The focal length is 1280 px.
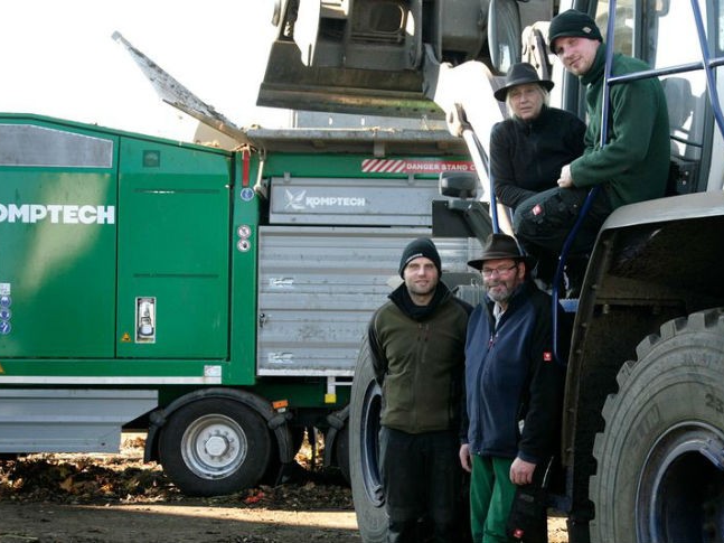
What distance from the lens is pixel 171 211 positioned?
11263 mm

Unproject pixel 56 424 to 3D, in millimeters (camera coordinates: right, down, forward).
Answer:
(-2676, 1343, 11251)

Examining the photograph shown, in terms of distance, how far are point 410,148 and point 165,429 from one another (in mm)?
3314

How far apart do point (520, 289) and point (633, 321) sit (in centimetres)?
76

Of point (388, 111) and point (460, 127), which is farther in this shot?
point (388, 111)

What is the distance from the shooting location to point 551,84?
5.55 meters

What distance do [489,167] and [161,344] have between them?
235 inches

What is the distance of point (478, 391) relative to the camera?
5662 mm

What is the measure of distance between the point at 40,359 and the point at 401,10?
16.1 feet

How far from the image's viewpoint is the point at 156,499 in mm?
11374

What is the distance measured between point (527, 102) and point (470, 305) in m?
1.49

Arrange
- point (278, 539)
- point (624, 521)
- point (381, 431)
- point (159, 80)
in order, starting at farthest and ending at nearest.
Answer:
1. point (159, 80)
2. point (278, 539)
3. point (381, 431)
4. point (624, 521)

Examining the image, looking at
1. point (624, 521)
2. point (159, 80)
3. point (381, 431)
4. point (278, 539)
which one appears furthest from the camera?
point (159, 80)

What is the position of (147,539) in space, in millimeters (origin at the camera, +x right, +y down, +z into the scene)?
(-1477, 1839, 8823)

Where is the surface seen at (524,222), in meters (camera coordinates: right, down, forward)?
(0.63, -0.19, 4.97)

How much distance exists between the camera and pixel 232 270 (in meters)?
11.4

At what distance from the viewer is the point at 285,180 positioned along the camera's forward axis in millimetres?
11423

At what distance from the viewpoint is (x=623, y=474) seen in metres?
4.34

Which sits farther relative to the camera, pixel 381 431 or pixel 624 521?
pixel 381 431

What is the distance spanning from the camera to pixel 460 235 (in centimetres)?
748

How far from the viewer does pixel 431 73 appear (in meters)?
8.18

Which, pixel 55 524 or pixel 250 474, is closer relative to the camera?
pixel 55 524

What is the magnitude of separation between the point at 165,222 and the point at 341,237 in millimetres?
1562
